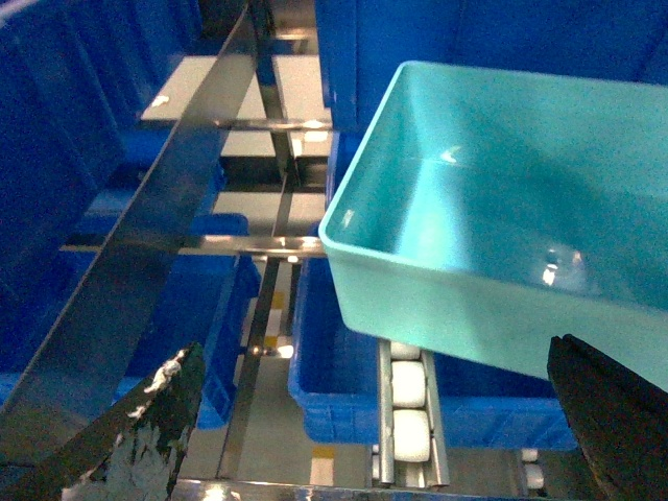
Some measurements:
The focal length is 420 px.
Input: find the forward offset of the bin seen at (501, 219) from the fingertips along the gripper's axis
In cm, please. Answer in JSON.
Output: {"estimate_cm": 26.7}
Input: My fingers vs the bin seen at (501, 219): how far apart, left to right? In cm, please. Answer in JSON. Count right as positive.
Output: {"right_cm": 13.4}
